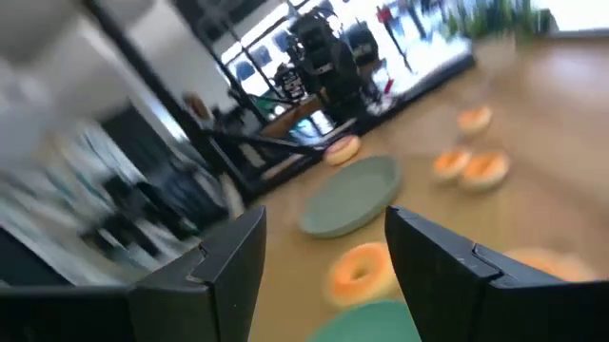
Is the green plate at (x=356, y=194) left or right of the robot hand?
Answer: right
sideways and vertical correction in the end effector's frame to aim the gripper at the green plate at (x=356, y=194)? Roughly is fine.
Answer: 7 centimeters right; 16 centimeters down
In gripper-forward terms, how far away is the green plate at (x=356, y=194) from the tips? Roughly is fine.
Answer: 36 centimeters
